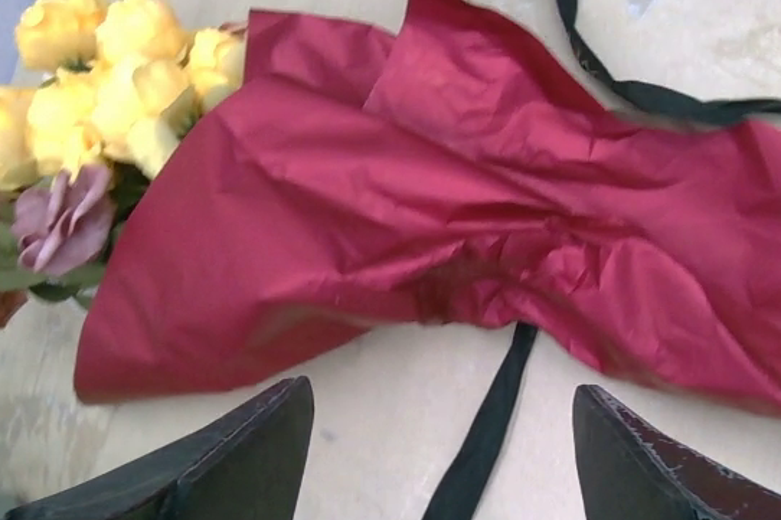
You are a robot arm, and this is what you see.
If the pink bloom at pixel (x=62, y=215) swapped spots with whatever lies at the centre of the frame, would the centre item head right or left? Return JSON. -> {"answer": "left"}
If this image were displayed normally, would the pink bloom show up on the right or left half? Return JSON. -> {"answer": "left"}
